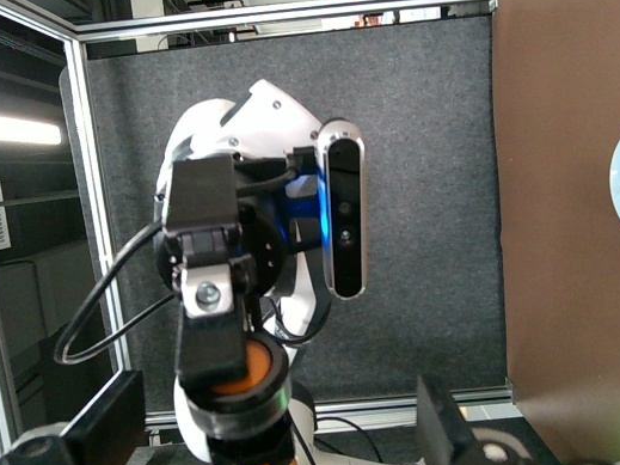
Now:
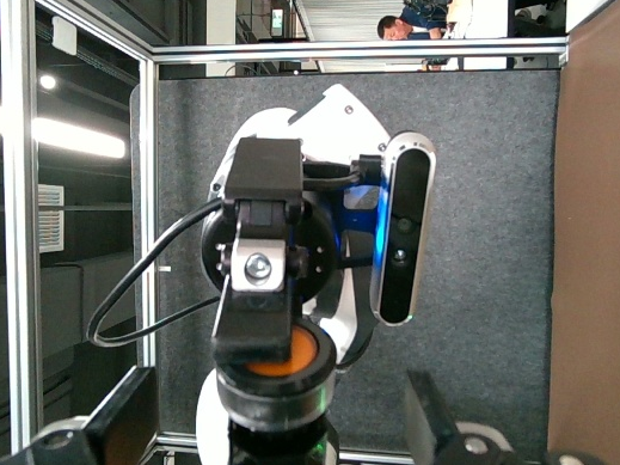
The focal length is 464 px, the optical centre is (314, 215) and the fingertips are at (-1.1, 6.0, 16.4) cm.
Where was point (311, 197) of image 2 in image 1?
[252, 200]
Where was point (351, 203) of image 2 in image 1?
[293, 192]
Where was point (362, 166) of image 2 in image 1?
[297, 159]
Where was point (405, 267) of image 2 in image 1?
[351, 245]
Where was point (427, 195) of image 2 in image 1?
[361, 178]
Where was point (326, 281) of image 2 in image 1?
[280, 270]
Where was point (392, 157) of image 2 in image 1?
[324, 147]
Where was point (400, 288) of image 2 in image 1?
[350, 265]
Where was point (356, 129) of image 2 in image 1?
[287, 122]
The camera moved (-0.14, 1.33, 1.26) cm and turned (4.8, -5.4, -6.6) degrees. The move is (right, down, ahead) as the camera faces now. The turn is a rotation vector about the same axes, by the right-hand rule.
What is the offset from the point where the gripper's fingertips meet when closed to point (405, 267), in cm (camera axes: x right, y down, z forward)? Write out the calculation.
In image 1: (351, 245)
Lens distortion: small
Corrected for the turn = (351, 245) rotated by (-4.8, 5.4, 6.6) degrees = (390, 292)
Parallax in y = 292 − 267 = 25 px
Pixels from centre = 292 − 215 = 77 px
Depth = (focal length × move down − pixels from centre × move ahead) ÷ parallax = (464 × 1.33 − 77 × 1.26) ÷ 25 = (617.12 − 97.02) ÷ 25 = 520.1 ÷ 25 = 20.8 cm
Right of the camera = (x − centre x) × depth ÷ focal length = (405 − 314) × 20.8 ÷ 464 = 4.1 cm
Down from the camera = (y − centre y) × depth ÷ focal length = (267 − 215) × 20.8 ÷ 464 = 2.3 cm
From the fingertips = (right, down, depth) − fingertips = (4.1, 2.3, 20.8) − (-1.1, 6.0, 16.4) = (5.2, -3.7, 4.4) cm
Is that point where the fingertips would close? no
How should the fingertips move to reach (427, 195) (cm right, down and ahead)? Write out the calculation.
In image 1: (361, 178)
Lens distortion: small
Corrected for the turn = (361, 178) rotated by (-4.8, 5.4, 6.6) degrees = (407, 225)
Parallax in y = 225 − 195 = 30 px
Pixels from centre = 225 − 215 = 10 px
Depth = (focal length × move down − pixels from centre × move ahead) ÷ parallax = (464 × 1.33 − 10 × 1.26) ÷ 30 = (617.12 − 12.6) ÷ 30 = 604.52 ÷ 30 = 20.2 cm
Right of the camera = (x − centre x) × depth ÷ focal length = (427 − 314) × 20.2 ÷ 464 = 4.9 cm
Down from the camera = (y − centre y) × depth ÷ focal length = (195 − 215) × 20.2 ÷ 464 = -0.9 cm
From the fingertips = (right, down, depth) − fingertips = (4.9, -0.9, 20.2) − (-1.1, 6.0, 16.4) = (6.0, -6.9, 3.8) cm
Is that point where the fingertips would close? no
